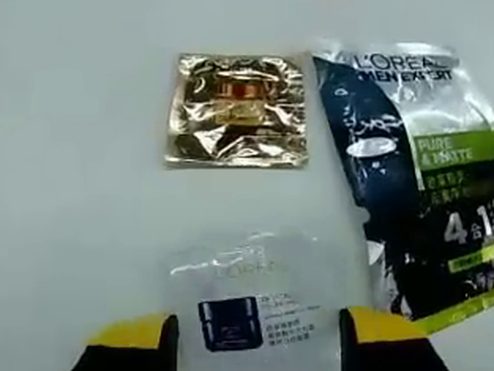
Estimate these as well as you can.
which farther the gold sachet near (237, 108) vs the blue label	the gold sachet
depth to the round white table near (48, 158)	14.0cm
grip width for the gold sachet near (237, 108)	6.5cm
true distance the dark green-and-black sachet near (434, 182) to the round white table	18.9cm
